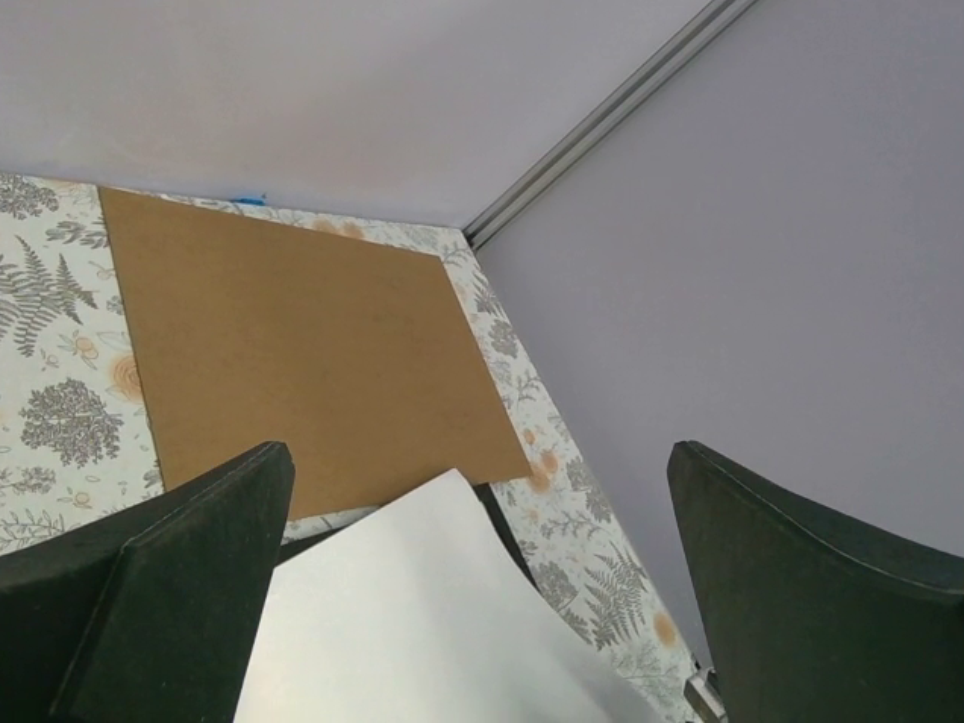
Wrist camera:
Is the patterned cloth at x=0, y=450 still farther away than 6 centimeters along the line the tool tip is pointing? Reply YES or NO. YES.
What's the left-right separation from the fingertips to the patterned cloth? Left 29.3 centimeters.
